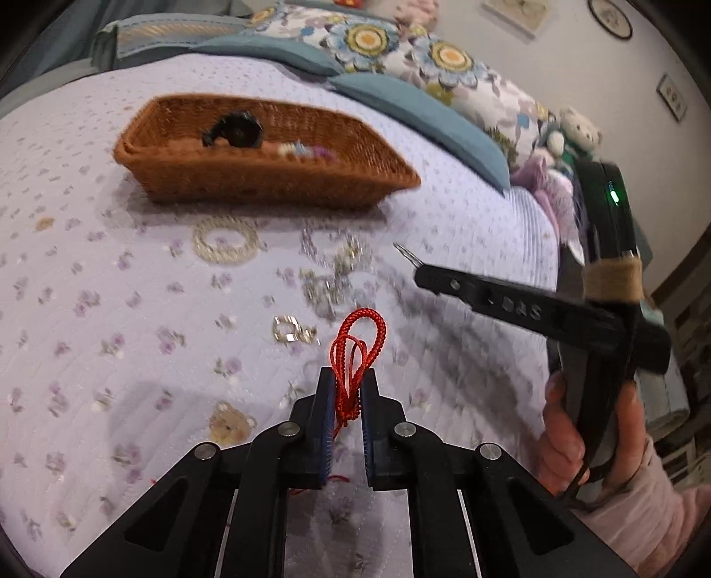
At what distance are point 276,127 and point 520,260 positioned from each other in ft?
1.69

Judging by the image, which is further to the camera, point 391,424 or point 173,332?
point 173,332

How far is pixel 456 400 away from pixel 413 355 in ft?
0.15

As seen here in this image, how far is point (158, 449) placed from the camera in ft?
0.29

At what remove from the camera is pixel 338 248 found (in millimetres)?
233

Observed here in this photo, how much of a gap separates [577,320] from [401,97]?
82.7cm

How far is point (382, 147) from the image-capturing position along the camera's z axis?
295mm

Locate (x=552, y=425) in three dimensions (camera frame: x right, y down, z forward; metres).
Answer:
(0.133, 0.080, 0.131)

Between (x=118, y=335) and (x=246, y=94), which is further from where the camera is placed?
(x=246, y=94)

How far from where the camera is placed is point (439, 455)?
0.06m

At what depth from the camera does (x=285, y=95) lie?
523mm

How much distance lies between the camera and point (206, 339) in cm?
13.6

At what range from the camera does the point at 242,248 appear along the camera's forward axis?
0.19 m

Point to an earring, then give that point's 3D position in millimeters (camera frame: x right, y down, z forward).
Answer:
(291,332), at (-35, 17, 162)

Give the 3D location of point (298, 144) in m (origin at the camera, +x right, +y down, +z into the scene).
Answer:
(-0.053, -0.164, 0.245)

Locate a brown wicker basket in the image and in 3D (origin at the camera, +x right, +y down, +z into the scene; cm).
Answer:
(267, 178), at (-6.5, -9.8, 19.2)

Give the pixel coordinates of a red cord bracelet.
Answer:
[358, 343]

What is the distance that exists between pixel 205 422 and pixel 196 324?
0.06 metres

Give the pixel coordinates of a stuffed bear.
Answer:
(578, 129)

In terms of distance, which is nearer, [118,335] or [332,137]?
[118,335]

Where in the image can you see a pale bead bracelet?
(225, 240)

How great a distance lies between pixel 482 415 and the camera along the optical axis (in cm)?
17.3
